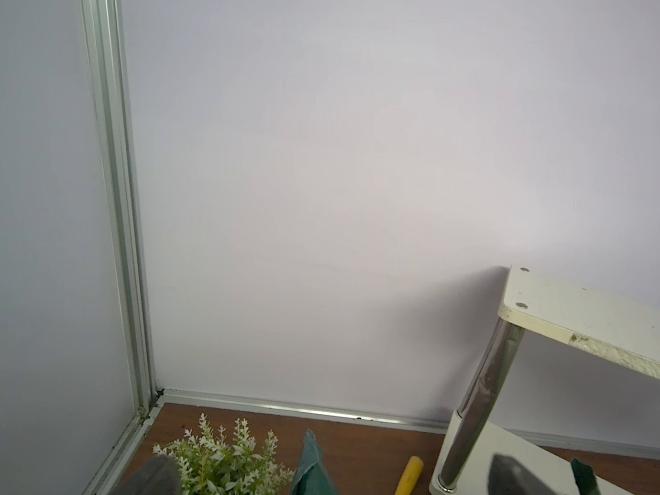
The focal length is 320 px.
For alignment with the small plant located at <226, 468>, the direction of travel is left.
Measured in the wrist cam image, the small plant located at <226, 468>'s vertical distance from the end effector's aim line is 213 mm down.
